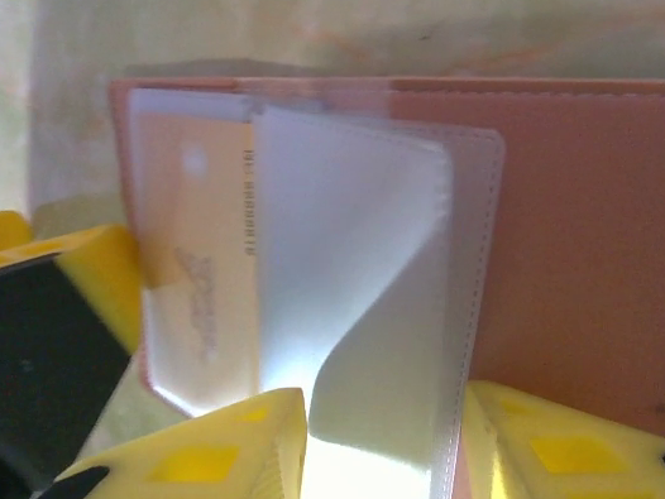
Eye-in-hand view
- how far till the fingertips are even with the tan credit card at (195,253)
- Still 0.050 m.
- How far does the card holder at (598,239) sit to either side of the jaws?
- It's 0.035 m to the right.
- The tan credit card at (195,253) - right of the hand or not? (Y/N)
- N
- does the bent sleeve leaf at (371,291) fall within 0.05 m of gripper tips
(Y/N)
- Y
